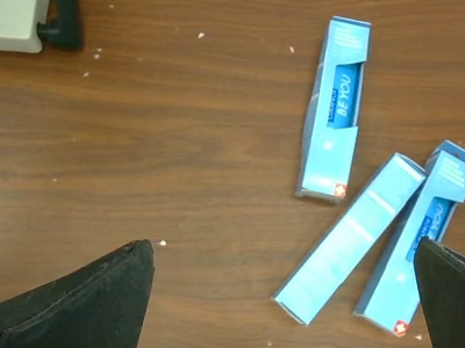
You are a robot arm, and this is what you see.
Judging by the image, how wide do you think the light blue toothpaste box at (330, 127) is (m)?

0.045 meters

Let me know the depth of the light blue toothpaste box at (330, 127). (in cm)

38.9 centimeters

